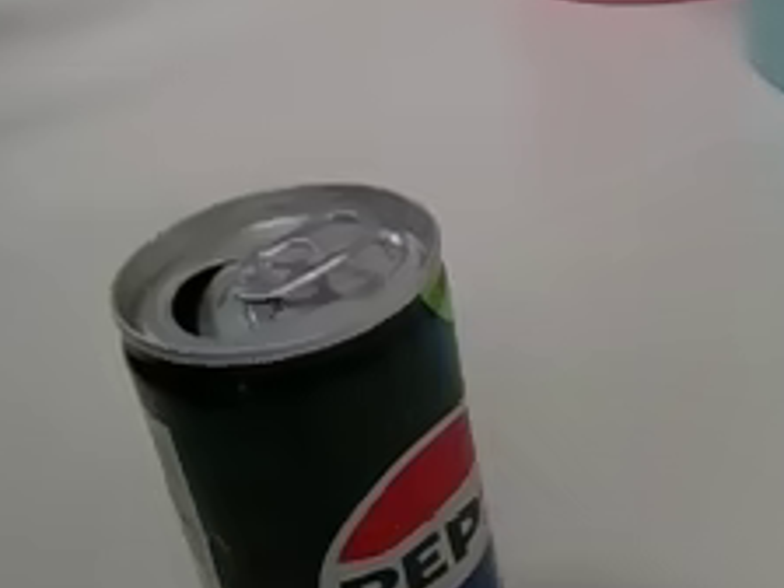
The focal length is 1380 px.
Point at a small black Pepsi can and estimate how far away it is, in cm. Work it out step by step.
Pixel: (334, 498)
Edge pixels: (184, 530), (476, 472)
Size in the image = sqrt((476 - 184)^2 + (530 - 472)^2) = 298 px
True size: about 4.9 cm
Depth = focal length * true size / size in the image = 1380 * 4.9 / 298 = 22.7 cm
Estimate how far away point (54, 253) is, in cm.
45.7
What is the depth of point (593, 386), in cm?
35.8
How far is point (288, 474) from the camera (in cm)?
20.9
